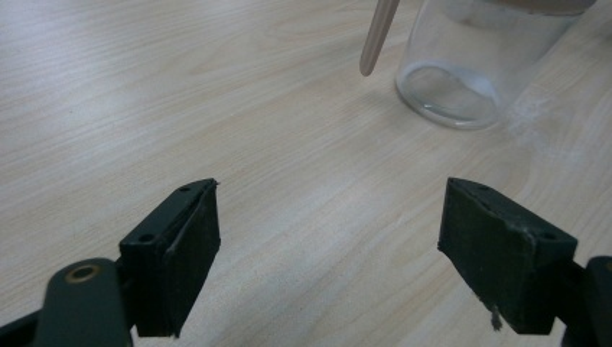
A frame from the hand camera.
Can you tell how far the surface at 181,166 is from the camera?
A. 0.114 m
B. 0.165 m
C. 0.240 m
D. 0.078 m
B
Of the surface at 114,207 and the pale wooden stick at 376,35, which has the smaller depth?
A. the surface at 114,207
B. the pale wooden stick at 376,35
A
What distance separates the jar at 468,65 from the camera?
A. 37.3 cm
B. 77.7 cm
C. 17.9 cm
C
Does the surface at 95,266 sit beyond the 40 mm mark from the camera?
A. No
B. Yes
B
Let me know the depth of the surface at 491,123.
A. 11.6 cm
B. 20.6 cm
B
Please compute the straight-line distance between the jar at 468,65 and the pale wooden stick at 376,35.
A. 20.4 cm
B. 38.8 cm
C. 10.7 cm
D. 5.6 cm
D
